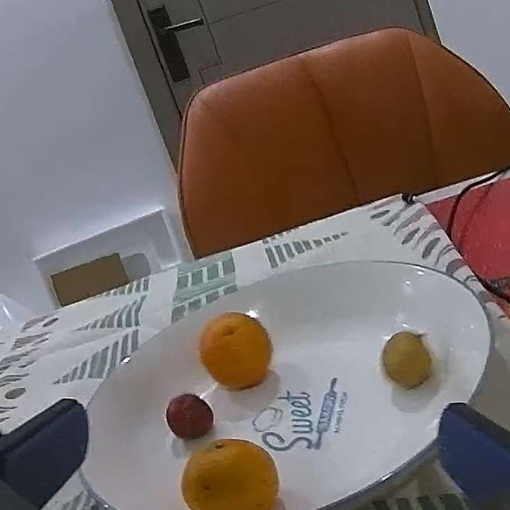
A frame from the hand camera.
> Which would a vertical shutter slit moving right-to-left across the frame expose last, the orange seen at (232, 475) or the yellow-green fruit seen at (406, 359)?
The orange
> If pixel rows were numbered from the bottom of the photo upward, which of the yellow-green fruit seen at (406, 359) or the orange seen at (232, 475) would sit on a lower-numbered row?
The orange
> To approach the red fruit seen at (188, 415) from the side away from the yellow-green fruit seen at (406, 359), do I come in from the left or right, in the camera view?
Left
